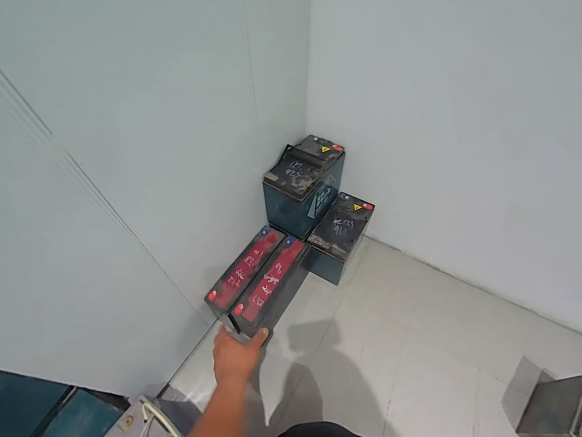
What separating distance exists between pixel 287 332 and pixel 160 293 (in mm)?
374

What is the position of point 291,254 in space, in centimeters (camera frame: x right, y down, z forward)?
(0.2, 9.8, 73.0)

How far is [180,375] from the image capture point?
2.306 feet

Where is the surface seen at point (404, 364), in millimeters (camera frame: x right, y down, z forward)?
(310, 400, 728)

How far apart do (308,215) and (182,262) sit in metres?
0.335

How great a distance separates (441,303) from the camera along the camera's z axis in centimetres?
82.2

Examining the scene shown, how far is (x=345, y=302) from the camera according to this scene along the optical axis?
82.1 cm

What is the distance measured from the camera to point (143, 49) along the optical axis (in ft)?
1.641

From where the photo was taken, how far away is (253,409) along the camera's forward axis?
25.73 inches

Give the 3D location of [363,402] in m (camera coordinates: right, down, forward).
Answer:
(0.182, 0.457, 0.661)

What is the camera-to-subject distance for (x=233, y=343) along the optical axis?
0.547 metres

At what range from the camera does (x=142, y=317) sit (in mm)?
537

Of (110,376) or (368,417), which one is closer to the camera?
(110,376)

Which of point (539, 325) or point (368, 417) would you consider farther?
point (539, 325)

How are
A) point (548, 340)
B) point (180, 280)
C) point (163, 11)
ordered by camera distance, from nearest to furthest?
1. point (163, 11)
2. point (180, 280)
3. point (548, 340)

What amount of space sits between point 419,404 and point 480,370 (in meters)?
0.193

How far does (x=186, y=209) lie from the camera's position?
63.1 centimetres

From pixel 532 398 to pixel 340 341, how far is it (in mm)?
496

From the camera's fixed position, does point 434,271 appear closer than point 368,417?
No

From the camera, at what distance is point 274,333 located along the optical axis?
2.523 ft

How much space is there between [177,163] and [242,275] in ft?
1.034

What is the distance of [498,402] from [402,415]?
24.8 cm

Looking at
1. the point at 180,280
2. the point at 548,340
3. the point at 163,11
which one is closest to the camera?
the point at 163,11
